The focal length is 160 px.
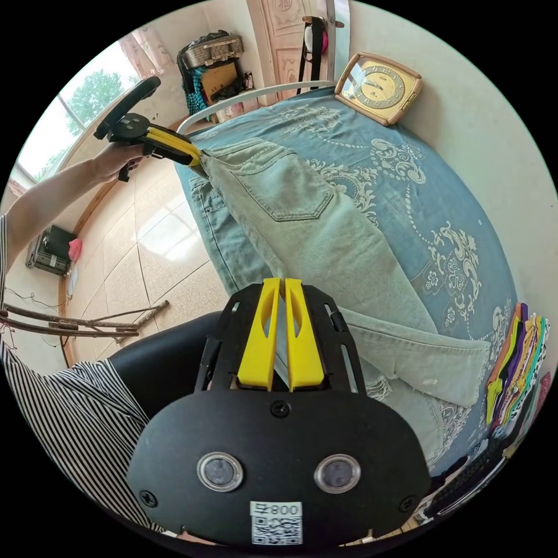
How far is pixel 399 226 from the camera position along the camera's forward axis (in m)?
0.337

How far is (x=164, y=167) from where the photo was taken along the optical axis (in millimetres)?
1228

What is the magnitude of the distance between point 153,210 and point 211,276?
96.2 cm

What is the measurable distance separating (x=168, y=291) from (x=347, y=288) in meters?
1.077

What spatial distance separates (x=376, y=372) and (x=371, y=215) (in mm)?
346

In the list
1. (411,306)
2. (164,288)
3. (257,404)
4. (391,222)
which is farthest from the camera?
(164,288)

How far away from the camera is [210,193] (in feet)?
1.202

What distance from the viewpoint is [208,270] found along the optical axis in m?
0.928

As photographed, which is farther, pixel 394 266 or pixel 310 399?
pixel 394 266

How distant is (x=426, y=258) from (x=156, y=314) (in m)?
1.383

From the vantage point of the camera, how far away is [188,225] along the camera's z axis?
1018 mm

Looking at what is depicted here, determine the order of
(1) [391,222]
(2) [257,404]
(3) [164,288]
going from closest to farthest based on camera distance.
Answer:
1. (2) [257,404]
2. (1) [391,222]
3. (3) [164,288]

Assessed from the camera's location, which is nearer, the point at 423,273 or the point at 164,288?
the point at 423,273

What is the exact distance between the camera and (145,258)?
39.39 inches

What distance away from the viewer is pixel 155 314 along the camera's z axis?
0.900 m

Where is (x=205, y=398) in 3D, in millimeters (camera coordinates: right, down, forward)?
(-26, 40, 45)

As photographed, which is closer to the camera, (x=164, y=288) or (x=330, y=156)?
(x=330, y=156)

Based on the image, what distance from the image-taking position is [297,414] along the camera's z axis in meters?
0.043

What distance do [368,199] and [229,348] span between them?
44.4 centimetres

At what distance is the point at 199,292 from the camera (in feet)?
2.971

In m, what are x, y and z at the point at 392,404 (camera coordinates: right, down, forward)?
(0.241, 0.262, 0.241)

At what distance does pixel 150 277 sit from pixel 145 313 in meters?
0.259

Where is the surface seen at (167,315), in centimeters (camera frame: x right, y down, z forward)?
(-73.6, 21.5, 89.2)
